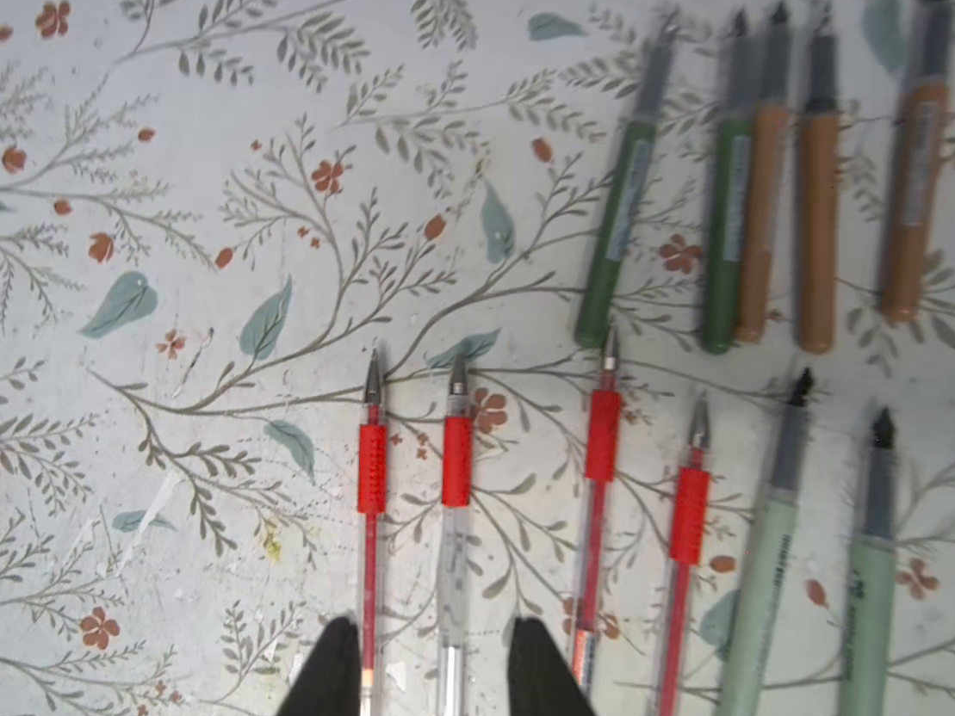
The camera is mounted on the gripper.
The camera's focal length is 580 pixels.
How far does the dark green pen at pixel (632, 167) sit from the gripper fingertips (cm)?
It measures 17.0 cm.
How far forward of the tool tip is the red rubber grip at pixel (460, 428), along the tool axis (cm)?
Roughly 10.7 cm.
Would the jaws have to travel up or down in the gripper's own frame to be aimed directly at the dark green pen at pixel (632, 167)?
You'd move up.
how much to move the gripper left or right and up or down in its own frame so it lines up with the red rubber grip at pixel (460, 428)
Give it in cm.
It's 0.5 cm right and 3.5 cm down.
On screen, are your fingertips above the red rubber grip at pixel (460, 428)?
No.
